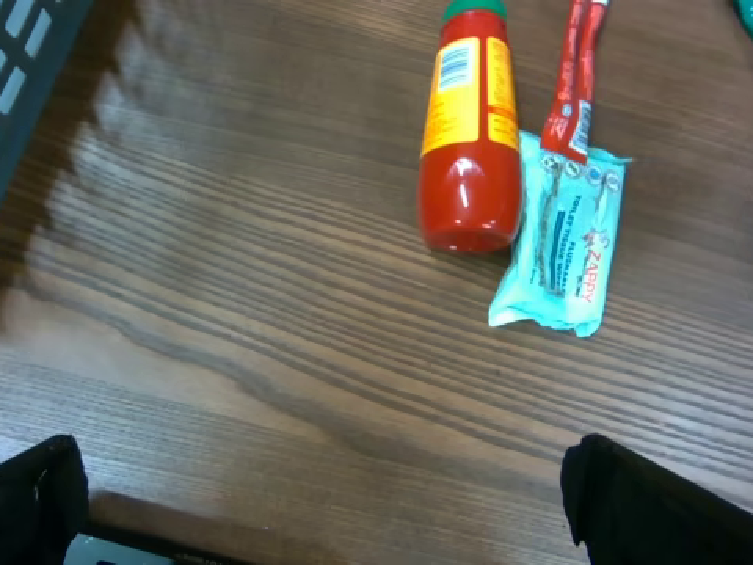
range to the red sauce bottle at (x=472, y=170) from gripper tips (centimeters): 22.6
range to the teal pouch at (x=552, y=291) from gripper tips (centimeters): 25.5
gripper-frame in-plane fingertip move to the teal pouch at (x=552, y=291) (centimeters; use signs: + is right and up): [13.5, -6.7]
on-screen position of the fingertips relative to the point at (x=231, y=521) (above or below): above
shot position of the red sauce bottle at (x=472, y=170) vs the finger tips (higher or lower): higher
